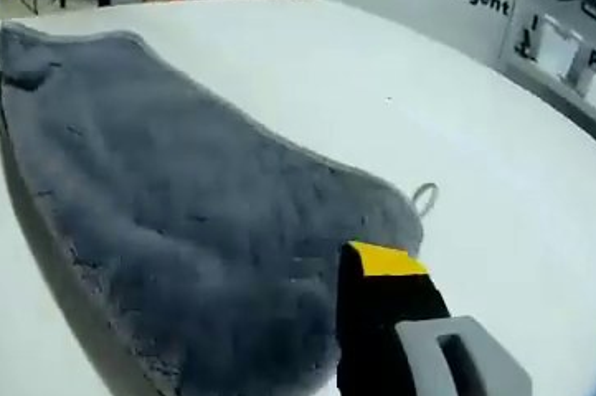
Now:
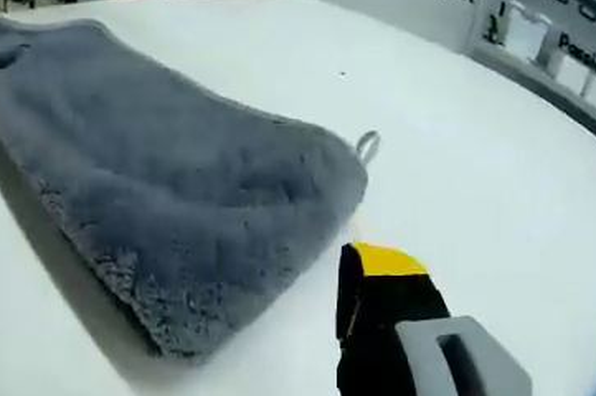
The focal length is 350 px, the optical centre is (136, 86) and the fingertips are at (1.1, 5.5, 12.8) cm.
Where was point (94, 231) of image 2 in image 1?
[136, 318]
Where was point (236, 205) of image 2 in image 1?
[291, 276]
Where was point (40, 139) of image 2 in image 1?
[72, 188]
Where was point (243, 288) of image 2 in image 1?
[295, 381]
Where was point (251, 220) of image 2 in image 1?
[306, 295]
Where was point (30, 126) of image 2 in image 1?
[60, 169]
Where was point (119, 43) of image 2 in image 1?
[157, 59]
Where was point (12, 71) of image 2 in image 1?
[40, 95]
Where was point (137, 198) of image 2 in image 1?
[184, 267]
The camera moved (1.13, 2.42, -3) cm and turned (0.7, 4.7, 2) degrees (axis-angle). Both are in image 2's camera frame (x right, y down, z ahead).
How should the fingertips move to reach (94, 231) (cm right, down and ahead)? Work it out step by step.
In image 1: (136, 318)
Lens distortion: too large to triangulate
Depth ≈ 13.3 cm
Right of the camera ≈ -1.7 cm
Down from the camera ≈ 5.9 cm
From the fingertips = (right, down, depth) - fingertips = (-1.7, 5.9, 13.3) - (1.1, 5.5, 12.8) = (-2.8, 0.4, 0.5) cm
Would the fingertips close on that exact spot? maybe
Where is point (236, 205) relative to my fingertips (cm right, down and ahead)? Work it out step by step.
In image 1: (291, 276)
Lens distortion: too large to triangulate
Depth ≈ 16.0 cm
Right of the camera ≈ 4.9 cm
Down from the camera ≈ 5.9 cm
From the fingertips = (right, down, depth) - fingertips = (4.9, 5.9, 16.0) - (1.1, 5.5, 12.8) = (3.8, 0.4, 3.2) cm
Would the fingertips close on that exact spot? no
